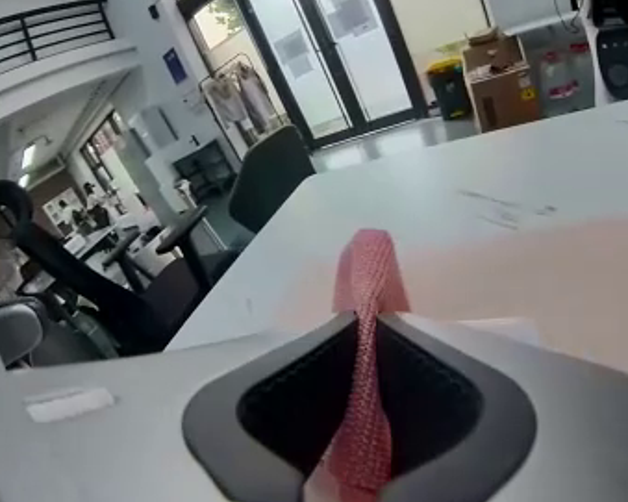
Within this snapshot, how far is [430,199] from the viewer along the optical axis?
304 mm

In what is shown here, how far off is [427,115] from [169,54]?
130.96 inches

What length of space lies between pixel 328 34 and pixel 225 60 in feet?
4.717

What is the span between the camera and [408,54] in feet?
7.050

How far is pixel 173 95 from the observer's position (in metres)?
3.408

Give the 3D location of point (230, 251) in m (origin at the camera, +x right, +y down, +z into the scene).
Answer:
(-0.359, 0.006, 1.246)

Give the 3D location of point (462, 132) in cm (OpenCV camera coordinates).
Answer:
(118.4, -92.4, 191.2)

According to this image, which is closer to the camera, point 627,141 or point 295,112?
point 627,141

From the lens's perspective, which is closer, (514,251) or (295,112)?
(514,251)

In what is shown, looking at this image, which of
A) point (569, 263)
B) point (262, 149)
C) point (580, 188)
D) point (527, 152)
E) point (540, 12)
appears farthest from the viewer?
point (540, 12)

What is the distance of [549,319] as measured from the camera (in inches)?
5.66

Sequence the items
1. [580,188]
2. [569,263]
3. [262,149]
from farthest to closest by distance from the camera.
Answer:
[262,149] → [580,188] → [569,263]

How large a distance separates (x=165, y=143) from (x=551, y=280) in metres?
4.779

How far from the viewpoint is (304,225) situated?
0.415 metres

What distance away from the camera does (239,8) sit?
7.852 ft

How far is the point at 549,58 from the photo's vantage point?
1.172m

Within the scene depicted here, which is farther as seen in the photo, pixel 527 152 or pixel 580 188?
pixel 527 152

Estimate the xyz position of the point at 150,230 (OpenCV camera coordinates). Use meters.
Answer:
(-2.817, -0.245, 4.749)

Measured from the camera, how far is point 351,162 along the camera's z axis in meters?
2.566

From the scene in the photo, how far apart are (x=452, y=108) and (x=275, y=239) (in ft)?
7.993

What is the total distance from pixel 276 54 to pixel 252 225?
8.803ft

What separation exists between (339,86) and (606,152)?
3.002m

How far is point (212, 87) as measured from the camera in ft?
9.768
